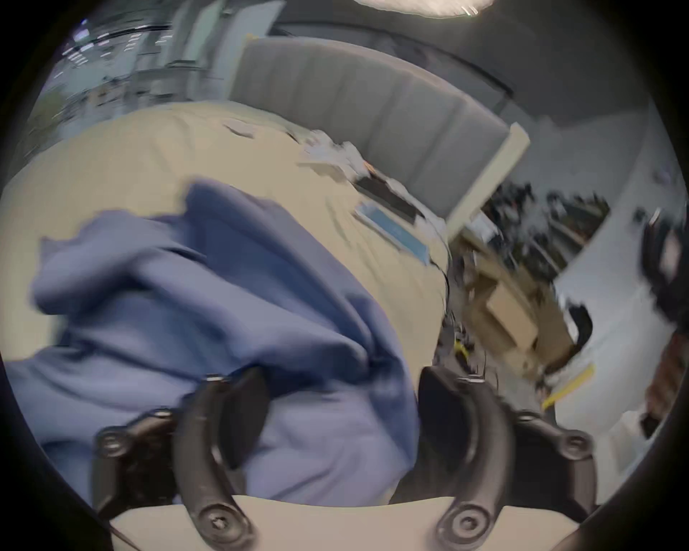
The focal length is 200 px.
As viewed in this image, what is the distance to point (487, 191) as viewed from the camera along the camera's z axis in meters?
0.471

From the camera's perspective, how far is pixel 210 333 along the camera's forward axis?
9.8 centimetres

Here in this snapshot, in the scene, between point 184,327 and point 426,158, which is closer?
point 184,327

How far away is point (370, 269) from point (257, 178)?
0.206 meters

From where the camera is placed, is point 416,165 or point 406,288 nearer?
point 406,288

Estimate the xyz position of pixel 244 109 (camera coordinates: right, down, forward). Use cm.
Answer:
(-35.9, -59.6, 51.1)

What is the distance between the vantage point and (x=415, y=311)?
0.236 meters

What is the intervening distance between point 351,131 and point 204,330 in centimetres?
66.4

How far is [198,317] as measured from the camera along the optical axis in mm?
97

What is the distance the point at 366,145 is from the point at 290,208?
1.493ft

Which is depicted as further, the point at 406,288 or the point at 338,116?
the point at 338,116

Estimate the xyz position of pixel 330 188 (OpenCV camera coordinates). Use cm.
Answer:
(-2.6, -15.9, 34.5)

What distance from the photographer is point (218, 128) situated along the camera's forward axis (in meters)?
0.326

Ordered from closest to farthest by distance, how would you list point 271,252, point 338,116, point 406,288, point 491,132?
1. point 271,252
2. point 406,288
3. point 491,132
4. point 338,116

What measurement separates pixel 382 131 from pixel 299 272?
0.582 metres

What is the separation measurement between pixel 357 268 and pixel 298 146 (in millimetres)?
399

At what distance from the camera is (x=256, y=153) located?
311 mm

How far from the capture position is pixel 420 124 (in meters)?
0.451

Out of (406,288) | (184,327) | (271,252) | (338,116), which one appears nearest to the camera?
(184,327)

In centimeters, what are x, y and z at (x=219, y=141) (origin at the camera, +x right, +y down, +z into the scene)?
(-23.8, -25.6, 28.5)

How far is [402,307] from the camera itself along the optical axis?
0.229 metres

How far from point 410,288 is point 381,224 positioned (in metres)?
0.127

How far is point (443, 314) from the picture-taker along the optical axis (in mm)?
260
